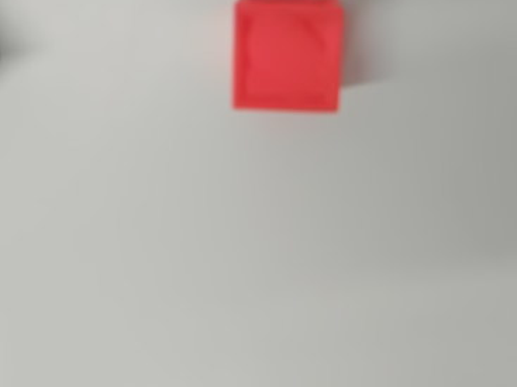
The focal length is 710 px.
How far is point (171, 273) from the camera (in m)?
0.447
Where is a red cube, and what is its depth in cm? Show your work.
Position in the image: (288, 58)
Opposite edges: (236, 51), (341, 54)
Size in pixels = √((341 - 236)² + (54 - 51)²) = 105 px
Real size ≈ 5.2 cm
Distance = focal length · real size / size in pixels = 710 · 5.2 / 105 = 35.2 cm
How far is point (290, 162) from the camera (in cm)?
42.4
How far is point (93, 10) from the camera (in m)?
0.401
